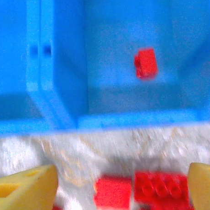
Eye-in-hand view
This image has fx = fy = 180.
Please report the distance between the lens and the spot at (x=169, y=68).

About 0.240 m.

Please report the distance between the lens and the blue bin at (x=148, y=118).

About 0.184 m.

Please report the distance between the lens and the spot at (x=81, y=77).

About 0.223 m.

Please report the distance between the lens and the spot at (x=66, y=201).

About 0.240 m.

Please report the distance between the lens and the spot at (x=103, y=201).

About 0.203 m.

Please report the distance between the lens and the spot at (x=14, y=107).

About 0.264 m.

